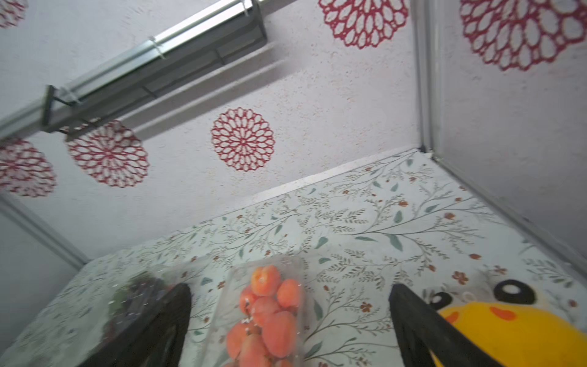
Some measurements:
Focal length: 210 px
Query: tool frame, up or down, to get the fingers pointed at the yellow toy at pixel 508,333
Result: Move the gripper down.
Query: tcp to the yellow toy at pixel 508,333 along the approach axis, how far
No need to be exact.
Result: Approximately 3 centimetres.
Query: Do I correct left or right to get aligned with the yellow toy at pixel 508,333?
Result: My answer: right.
